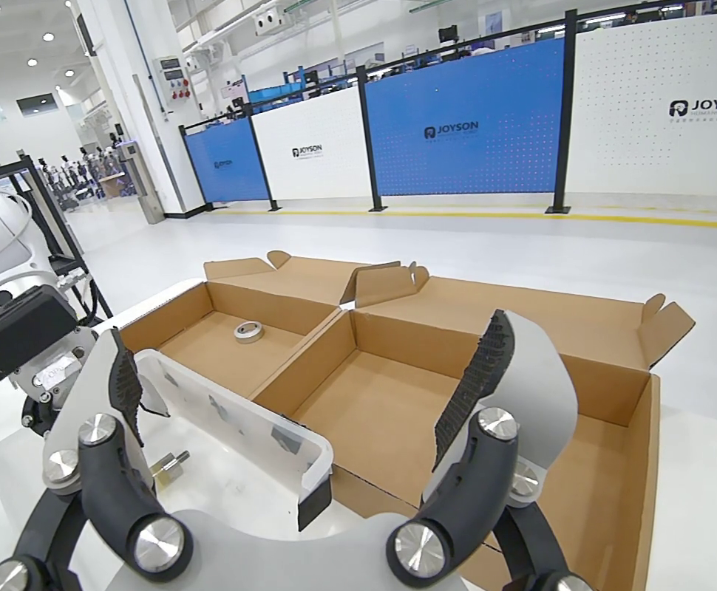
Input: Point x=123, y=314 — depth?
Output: approximately 734mm
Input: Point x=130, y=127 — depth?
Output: approximately 3710mm
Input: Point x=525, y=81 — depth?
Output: approximately 2330mm
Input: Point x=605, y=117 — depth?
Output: approximately 2199mm
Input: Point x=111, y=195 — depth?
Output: approximately 4570mm
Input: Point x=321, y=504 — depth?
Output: approximately 274mm
